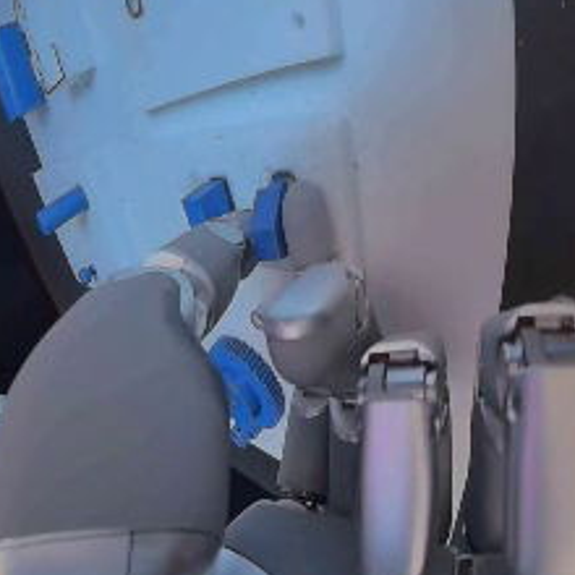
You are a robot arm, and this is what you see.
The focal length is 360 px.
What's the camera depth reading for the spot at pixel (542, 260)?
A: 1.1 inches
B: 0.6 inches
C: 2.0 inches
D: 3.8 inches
D: 3.8 inches
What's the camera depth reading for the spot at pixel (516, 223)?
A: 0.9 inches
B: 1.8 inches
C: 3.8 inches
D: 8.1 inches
C: 3.8 inches
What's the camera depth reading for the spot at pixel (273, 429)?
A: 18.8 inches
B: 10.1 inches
B: 10.1 inches
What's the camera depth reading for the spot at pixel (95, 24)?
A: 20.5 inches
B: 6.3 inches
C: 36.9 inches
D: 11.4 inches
B: 6.3 inches
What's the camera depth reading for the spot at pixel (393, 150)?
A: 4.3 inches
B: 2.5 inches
A: 4.3 inches
